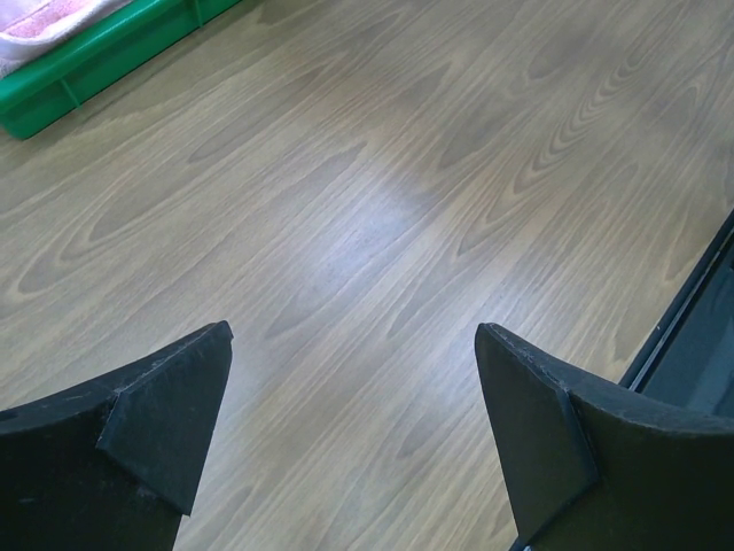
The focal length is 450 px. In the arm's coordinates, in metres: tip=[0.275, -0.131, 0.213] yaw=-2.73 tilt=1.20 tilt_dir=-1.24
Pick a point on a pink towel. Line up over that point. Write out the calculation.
Pink towel: pixel (34, 25)
Spot straight below the gripper: (311, 382)
Error right in the image ≈ -0.190 m
Error up in the image ≈ 0.216 m
Image right, in the arm's axes = (cos(yaw), sin(yaw)) = (cos(-2.73), sin(-2.73)) = (-0.916, -0.400)
Image up, in the arm's axes = (-sin(yaw), cos(yaw)) = (0.400, -0.916)
Move = error right × image right + error up × image up = -0.190 × (-0.916, -0.400) + 0.216 × (0.400, -0.916) = (0.260, -0.122) m
Target = tip + move = (0.275, -0.131) + (0.260, -0.122) = (0.535, -0.253) m
Length of the move = √(0.260² + (-0.122)²) = 0.287 m
Lined up before moving (within 0.02 m)? 0.287 ≥ 0.02, so no
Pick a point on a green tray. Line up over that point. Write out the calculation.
Green tray: pixel (75, 71)
Spot straight below the gripper: (311, 382)
Error right in the image ≈ -0.182 m
Error up in the image ≈ 0.216 m
Image right, in the arm's axes = (cos(yaw), sin(yaw)) = (cos(-2.73), sin(-2.73)) = (-0.916, -0.400)
Image up, in the arm's axes = (-sin(yaw), cos(yaw)) = (0.400, -0.916)
Move = error right × image right + error up × image up = -0.182 × (-0.916, -0.400) + 0.216 × (0.400, -0.916) = (0.253, -0.125) m
Target = tip + move = (0.275, -0.131) + (0.253, -0.125) = (0.528, -0.256) m
Length of the move = √(0.253² + (-0.125)²) = 0.282 m
Lined up before moving (within 0.02 m)? 0.282 ≥ 0.02, so no
